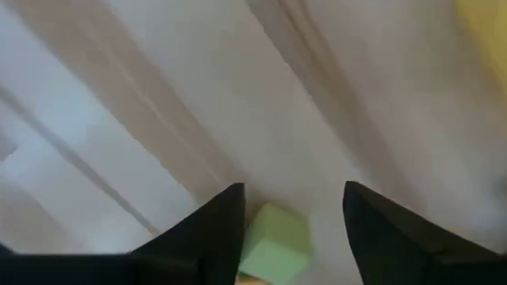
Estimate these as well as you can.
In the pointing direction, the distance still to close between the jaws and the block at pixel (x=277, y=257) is 3.1 centimeters.
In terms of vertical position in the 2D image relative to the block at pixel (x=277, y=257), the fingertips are further up.
